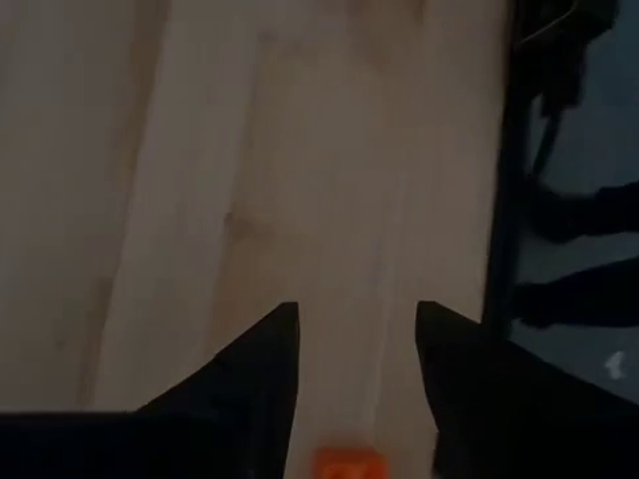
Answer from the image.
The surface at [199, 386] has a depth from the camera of 6 cm.
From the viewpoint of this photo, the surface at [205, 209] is 21 cm away.
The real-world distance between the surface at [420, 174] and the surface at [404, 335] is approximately 9 cm.
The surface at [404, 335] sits 23 cm from the camera.
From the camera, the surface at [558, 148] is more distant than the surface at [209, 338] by 5 cm.
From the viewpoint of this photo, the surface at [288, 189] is 22 cm away.
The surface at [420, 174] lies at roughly 24 cm from the camera.
